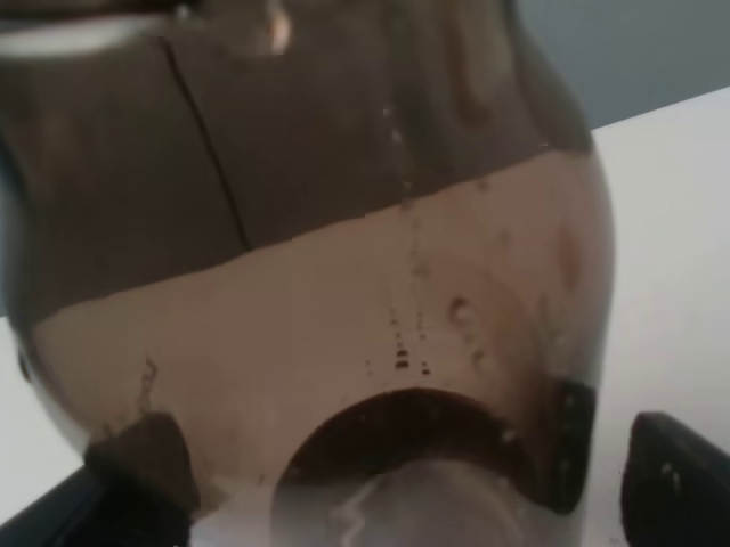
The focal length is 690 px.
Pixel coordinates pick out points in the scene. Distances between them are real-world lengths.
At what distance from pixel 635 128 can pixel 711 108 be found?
0.113 ft

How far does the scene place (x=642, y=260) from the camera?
269mm

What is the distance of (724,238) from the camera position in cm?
26.8

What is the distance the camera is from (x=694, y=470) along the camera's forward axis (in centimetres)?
8.7

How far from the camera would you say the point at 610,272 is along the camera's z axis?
0.886 feet

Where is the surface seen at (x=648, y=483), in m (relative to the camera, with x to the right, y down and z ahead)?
(0.040, 0.030, 0.098)

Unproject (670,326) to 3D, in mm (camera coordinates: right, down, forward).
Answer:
(108, 20, 246)

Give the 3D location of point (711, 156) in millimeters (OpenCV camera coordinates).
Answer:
(148, -49, 299)

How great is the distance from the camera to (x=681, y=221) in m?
0.28

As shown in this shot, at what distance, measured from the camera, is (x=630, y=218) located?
0.28 m

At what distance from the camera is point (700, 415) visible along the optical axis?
22.1 centimetres

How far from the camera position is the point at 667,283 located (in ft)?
0.85

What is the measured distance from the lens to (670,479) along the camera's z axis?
92 mm
